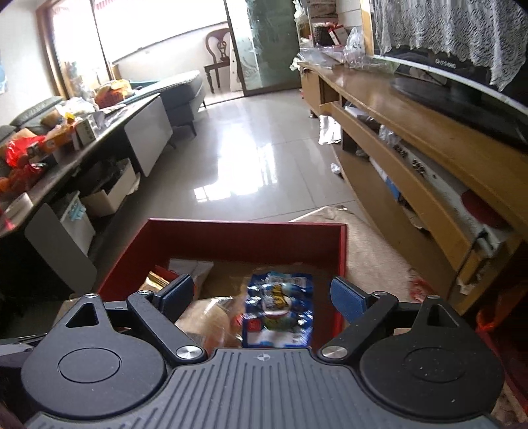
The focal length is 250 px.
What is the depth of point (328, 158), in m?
1.06
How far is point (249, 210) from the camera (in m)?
0.88
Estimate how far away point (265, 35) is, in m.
1.97
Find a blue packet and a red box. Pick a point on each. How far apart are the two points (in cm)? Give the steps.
Blue packet: at (277, 319), depth: about 21.4 cm
Red box: at (317, 245), depth: about 27.8 cm
Offset across the image: about 8.0 cm
Depth offset = 27.8 - 21.4 = 6.4 cm
Straight-line distance = sqrt(offset across the image^2 + depth offset^2) = sqrt(8.0^2 + 6.4^2) = 10.2 cm
